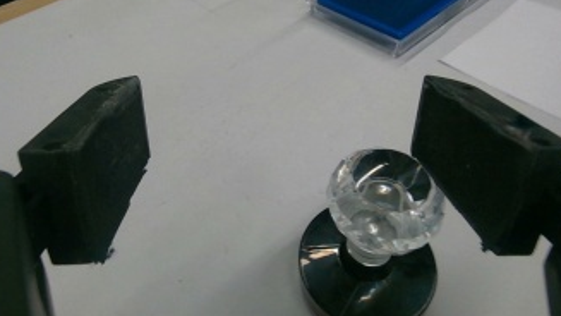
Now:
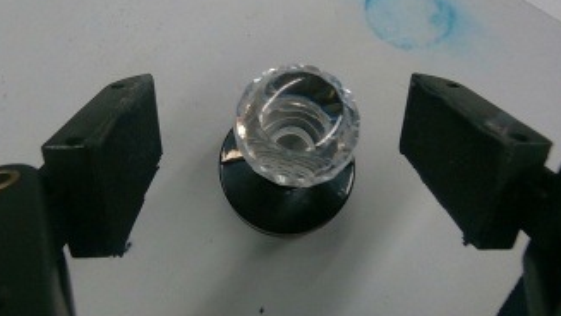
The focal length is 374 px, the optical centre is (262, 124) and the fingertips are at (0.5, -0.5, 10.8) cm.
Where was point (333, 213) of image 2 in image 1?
out of view
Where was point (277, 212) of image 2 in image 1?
[356, 302]
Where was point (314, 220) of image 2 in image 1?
out of view
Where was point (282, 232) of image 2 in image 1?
out of view
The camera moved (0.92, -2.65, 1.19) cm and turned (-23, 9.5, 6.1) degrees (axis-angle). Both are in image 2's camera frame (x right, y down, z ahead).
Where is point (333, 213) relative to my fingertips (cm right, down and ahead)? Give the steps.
Match in image 1: out of view, so can't triangulate
Estimated depth ≈ 14.8 cm
Right of the camera = (x − centre x) × depth / focal length = (333 − 262) × 14.8 / 374 = 2.8 cm
Down from the camera = (y − centre y) × depth / focal length = (213 − 124) × 14.8 / 374 = 3.5 cm
From the fingertips = (right, down, depth) − fingertips = (2.8, 3.5, 14.8) − (0.5, -0.5, 10.8) = (2.3, 4.0, 4.0) cm
Would the fingertips close on that exact spot? no
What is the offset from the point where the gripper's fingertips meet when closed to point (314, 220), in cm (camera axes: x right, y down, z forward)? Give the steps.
Match in image 1: out of view, so can't triangulate
Estimated depth ≈ 14.6 cm
Right of the camera = (x − centre x) × depth / focal length = (314 − 262) × 14.6 / 374 = 2.0 cm
Down from the camera = (y − centre y) × depth / focal length = (220 − 124) × 14.6 / 374 = 3.7 cm
From the fingertips = (right, down, depth) − fingertips = (2.0, 3.7, 14.6) − (0.5, -0.5, 10.8) = (1.5, 4.2, 3.8) cm
Would the fingertips close on that exact spot? no
